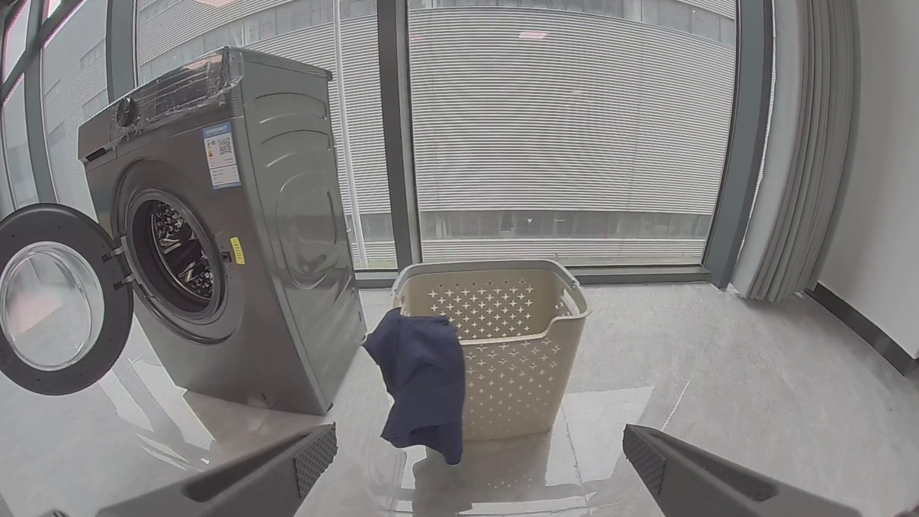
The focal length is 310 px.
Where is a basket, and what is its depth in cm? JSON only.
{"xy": [516, 316], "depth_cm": 79.1}
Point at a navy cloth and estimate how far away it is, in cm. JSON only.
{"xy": [417, 354], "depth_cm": 47.5}
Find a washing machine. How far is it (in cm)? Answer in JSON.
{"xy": [211, 167], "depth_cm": 42.3}
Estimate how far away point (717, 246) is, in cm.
126.3
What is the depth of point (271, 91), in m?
0.475
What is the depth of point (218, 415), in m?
0.678
